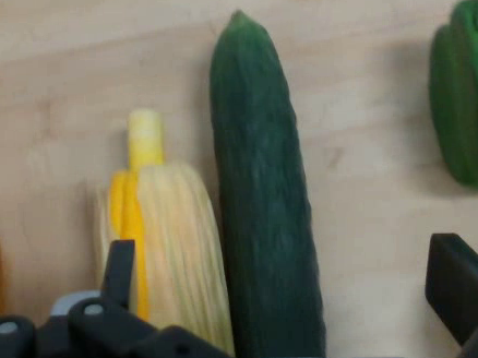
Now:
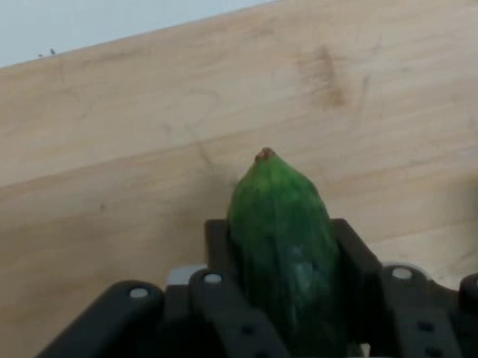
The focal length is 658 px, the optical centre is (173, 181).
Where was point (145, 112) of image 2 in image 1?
[173, 2]
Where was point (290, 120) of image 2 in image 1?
[271, 7]
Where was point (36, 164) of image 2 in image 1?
[97, 34]
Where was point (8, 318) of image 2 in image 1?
[74, 131]
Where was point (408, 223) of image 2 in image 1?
[347, 72]
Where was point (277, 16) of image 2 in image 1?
out of view
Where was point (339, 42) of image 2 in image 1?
out of view
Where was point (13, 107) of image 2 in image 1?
out of view
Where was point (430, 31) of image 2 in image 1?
out of view
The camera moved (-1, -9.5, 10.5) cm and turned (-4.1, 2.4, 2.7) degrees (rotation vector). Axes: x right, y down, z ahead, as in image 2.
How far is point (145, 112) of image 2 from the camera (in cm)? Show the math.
Match in image 1: (173, 2)
Lens distortion: small
Corrected for the turn = (173, 2) rotated by (4.1, -2.4, -2.7) degrees = (135, -49)
Parallax in y = -49 − 112 = -161 px
Pixels from centre = -49 − 181 = -230 px
Depth = (focal length × move down − pixels from centre × move ahead) / parallax = (658 × (-9.5) − (-230) × 10.5) / (-161) = (-6251 − (-2415)) / (-161) = -3836 / (-161) = 23.8 cm
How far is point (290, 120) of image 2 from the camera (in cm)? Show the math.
Match in image 1: (271, 7)
Lens distortion: small
Corrected for the turn = (271, 7) rotated by (4.1, -2.4, -2.7) degrees = (235, -47)
Parallax in y = -47 − 120 = -167 px
Pixels from centre = -47 − 181 = -228 px
Depth = (focal length × move down − pixels from centre × move ahead) / parallax = (658 × (-9.5) − (-228) × 10.5) / (-167) = (-6251 − (-2394)) / (-167) = -3857 / (-167) = 23.1 cm
